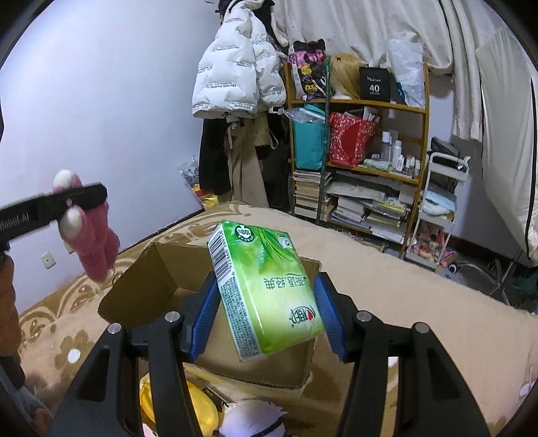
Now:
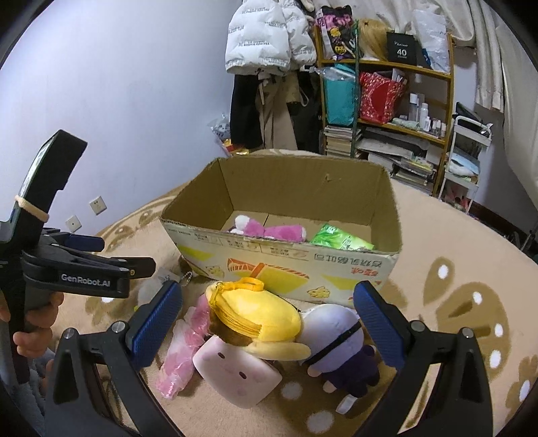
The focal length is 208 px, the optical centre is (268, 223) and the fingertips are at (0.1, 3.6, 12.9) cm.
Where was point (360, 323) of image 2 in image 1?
[278, 423]
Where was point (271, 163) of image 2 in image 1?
[205, 251]
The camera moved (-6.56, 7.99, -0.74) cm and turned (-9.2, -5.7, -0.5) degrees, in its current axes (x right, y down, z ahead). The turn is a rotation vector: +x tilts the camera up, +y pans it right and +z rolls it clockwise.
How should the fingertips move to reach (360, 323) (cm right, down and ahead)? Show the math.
Match in image 1: (278, 423)
Lens distortion: too large to triangulate
Depth by eye ≈ 17.2 cm
Right of the camera ≈ 9.1 cm
Down from the camera ≈ 9.8 cm
From the fingertips = (right, down, depth) − fingertips = (9.1, 9.8, 17.2) − (0.1, 3.6, 12.9) = (9.0, 6.2, 4.3) cm
Is that point where the fingertips would close? no
